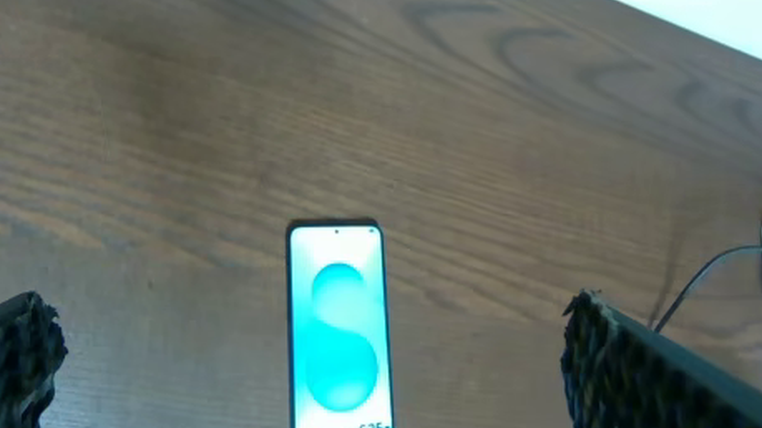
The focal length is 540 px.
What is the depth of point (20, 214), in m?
0.340
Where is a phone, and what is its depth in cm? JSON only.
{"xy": [337, 282], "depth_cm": 39.2}
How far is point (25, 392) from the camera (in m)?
0.084
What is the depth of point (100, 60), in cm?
37.9
